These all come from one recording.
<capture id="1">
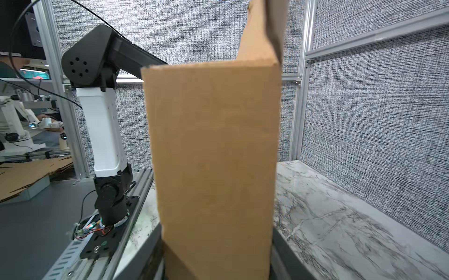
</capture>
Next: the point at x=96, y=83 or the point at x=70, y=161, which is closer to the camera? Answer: the point at x=96, y=83
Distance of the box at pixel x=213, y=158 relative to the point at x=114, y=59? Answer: 37.1 cm
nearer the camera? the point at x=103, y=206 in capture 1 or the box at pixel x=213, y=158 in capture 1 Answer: the box at pixel x=213, y=158 in capture 1
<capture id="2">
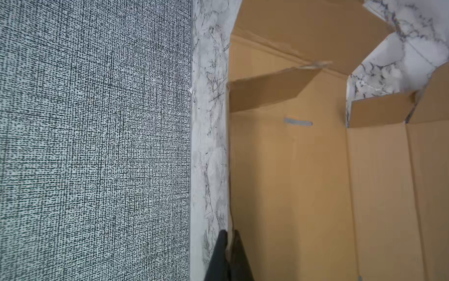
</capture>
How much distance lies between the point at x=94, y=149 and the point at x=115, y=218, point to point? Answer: 14.6 cm
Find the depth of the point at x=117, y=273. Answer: 34.5 cm
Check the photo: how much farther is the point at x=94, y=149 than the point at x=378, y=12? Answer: 15.8 cm
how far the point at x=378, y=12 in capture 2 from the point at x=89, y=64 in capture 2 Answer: 48.6 cm
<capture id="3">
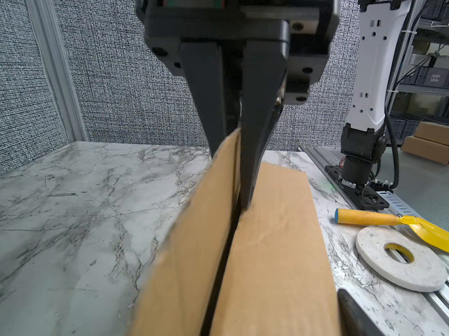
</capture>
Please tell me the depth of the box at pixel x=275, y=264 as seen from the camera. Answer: 8.7 cm
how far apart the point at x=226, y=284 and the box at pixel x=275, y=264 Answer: 2.3 cm
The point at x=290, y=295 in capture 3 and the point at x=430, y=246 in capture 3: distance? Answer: 39.0 cm
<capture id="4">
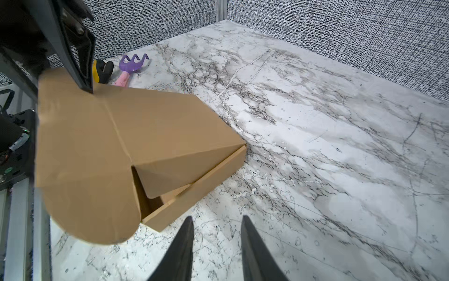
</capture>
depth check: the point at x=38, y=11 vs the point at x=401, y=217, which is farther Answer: the point at x=401, y=217
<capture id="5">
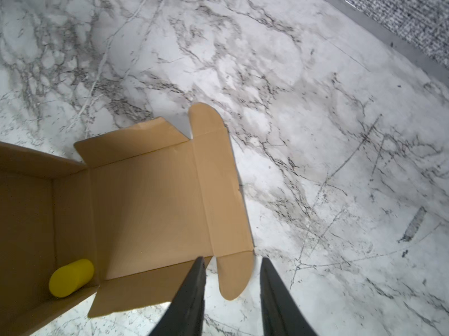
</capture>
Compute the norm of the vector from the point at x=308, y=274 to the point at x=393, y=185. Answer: 13.8 cm
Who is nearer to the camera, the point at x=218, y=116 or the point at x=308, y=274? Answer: the point at x=308, y=274
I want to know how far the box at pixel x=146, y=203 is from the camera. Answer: 25.7 cm
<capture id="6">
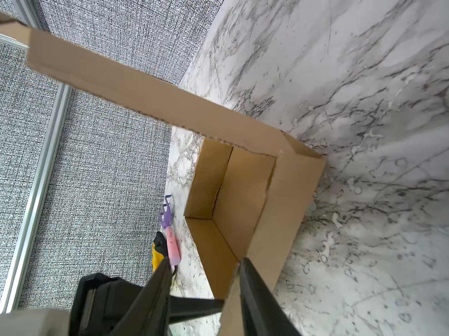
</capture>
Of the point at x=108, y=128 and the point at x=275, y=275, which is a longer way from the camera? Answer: the point at x=108, y=128
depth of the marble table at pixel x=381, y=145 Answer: 13.6 cm
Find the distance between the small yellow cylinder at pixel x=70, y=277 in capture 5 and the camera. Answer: 23.7 cm
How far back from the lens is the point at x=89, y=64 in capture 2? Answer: 35.4 cm
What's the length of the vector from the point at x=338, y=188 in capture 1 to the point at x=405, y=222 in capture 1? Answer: 16.6 cm
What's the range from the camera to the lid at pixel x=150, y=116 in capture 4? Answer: 18.9 cm
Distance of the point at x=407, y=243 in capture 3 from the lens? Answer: 29.0 cm
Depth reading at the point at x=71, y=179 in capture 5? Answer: 28.0 cm
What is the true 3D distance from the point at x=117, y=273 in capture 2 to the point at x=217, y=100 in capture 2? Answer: 41.0 cm
